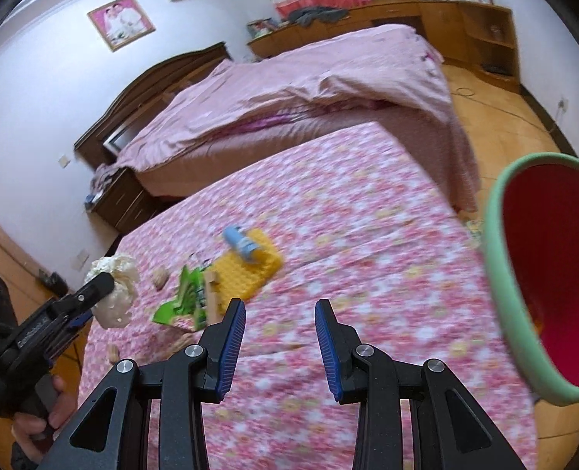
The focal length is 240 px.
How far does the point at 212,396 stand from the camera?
2.45 inches

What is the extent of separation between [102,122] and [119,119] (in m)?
0.156

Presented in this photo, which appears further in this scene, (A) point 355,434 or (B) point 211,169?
(B) point 211,169

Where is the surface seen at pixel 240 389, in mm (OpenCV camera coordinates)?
(-38, 122, 158)

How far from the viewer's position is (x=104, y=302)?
0.153 meters

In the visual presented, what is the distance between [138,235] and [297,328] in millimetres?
404

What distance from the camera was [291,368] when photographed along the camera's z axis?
0.156 metres

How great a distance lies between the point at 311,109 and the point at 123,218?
59.33 inches

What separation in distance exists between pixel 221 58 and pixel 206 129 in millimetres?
2066

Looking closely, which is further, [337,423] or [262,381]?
[262,381]

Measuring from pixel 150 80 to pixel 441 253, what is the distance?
8.190ft

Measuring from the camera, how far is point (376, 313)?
15.7 cm

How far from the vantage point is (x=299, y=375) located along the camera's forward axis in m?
0.151

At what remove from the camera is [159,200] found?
1642 mm

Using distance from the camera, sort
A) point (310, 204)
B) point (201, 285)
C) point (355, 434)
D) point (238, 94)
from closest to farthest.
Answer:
point (355, 434)
point (201, 285)
point (310, 204)
point (238, 94)

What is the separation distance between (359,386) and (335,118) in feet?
2.234

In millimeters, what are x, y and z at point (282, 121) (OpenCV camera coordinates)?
(-19, -370, 717)

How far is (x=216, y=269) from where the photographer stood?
232 millimetres

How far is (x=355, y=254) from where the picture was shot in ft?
0.640

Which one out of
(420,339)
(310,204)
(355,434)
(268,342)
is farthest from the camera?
(310,204)

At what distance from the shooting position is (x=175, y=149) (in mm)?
1081

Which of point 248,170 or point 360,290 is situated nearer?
point 360,290

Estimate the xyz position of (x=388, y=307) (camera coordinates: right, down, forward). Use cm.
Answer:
(7.1, 5.1, 15.5)
